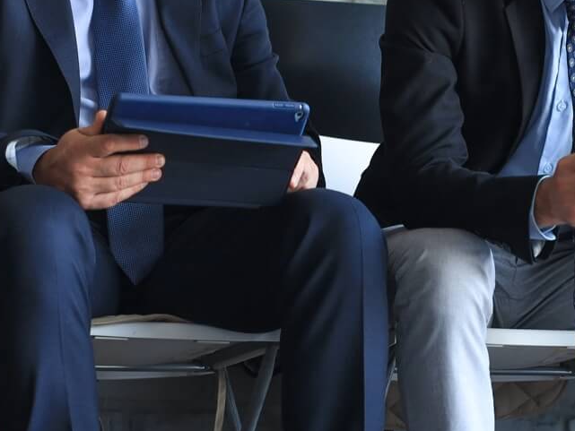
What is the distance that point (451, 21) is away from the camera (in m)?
2.24

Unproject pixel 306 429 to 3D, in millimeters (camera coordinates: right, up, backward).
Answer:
(21, -235, -1842)

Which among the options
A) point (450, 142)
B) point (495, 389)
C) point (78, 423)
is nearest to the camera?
point (78, 423)

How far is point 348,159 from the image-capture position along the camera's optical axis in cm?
264

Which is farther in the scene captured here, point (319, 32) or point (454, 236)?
point (319, 32)

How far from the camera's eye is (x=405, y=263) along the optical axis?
2.00 m

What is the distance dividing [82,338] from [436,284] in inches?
16.5

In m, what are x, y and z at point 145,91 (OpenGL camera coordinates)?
(-0.19, 0.16, -2.27)

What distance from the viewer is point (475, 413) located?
6.31ft

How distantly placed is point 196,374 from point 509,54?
667 millimetres

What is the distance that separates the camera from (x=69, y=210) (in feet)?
6.21

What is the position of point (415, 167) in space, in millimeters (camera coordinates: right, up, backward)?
(161, 61, -2112)

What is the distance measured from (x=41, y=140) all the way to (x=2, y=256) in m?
0.27

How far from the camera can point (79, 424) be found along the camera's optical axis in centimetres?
178

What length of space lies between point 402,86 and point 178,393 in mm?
999

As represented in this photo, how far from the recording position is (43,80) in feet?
7.32

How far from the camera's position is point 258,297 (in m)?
1.99

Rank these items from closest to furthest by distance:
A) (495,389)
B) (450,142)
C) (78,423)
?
(78,423) → (450,142) → (495,389)

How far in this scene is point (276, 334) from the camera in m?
2.06

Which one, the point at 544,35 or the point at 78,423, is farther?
the point at 544,35

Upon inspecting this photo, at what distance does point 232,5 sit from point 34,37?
0.30 m

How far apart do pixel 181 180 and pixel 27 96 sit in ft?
1.31
